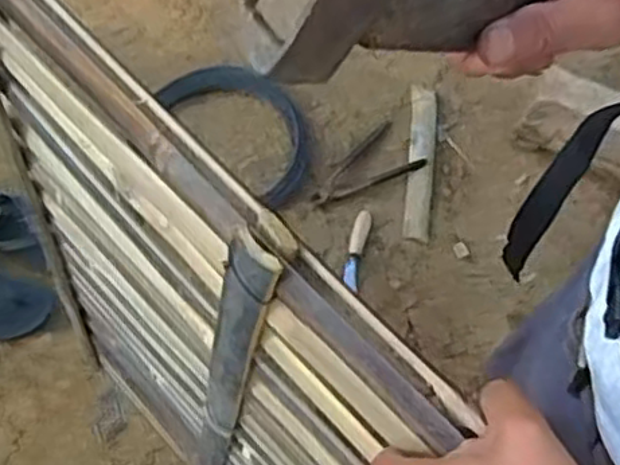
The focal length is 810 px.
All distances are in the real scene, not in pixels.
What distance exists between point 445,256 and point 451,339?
0.152 meters

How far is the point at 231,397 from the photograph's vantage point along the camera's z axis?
0.612 m

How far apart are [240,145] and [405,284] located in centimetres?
39.1

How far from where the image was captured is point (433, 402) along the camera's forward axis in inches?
16.12

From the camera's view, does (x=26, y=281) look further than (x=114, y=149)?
Yes

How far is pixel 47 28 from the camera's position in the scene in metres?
0.473

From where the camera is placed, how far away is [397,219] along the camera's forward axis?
1.441m

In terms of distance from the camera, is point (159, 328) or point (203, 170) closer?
point (203, 170)

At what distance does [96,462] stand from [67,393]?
0.402 ft

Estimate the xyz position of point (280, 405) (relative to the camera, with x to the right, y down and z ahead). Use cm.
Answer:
(-2.1, 12.4, 57.7)

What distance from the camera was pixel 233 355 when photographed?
0.528 metres

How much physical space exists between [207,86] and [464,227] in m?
0.526

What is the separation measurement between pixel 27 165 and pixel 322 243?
76.2 cm

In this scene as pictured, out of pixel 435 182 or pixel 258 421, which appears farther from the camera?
pixel 435 182

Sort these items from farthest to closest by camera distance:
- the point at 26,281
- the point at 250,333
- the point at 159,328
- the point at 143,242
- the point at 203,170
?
the point at 26,281 > the point at 159,328 > the point at 143,242 > the point at 250,333 > the point at 203,170

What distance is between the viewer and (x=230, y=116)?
58.37 inches

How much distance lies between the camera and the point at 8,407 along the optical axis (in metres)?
1.283

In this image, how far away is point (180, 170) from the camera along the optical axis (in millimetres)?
440

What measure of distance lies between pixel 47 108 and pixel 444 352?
0.940 m

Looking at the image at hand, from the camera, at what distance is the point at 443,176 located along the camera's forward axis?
1479mm

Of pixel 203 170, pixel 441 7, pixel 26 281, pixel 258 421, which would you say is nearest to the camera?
pixel 441 7

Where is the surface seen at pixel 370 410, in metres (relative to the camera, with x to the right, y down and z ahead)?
(0.033, 0.098, 0.444)

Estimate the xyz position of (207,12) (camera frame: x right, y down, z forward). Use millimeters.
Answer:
(-200, -428, 1592)
